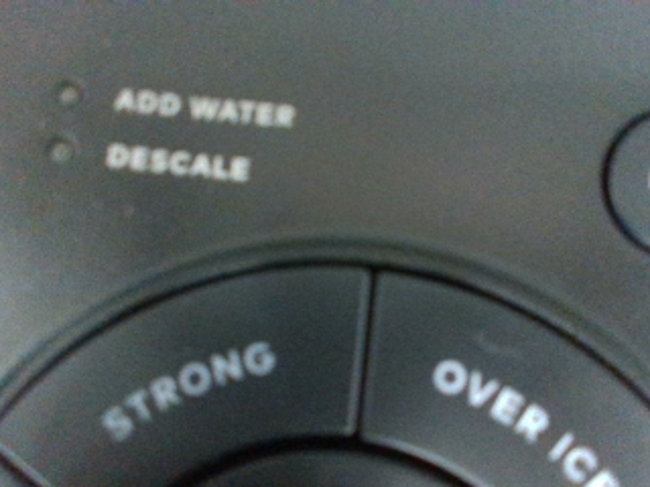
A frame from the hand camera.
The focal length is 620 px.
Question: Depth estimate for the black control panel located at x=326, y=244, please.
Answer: That's 50 millimeters.

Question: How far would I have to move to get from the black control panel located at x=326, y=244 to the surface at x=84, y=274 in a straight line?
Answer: My estimate is 20 millimeters.

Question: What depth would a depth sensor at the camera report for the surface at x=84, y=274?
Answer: The camera is 50 millimeters from the surface at x=84, y=274.

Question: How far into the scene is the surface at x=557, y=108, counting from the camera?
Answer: 51 millimeters, roughly.

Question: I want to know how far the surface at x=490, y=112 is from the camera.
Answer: The camera is 51 millimeters from the surface at x=490, y=112.

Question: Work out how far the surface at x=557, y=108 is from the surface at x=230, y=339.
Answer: Close to 32 millimeters.

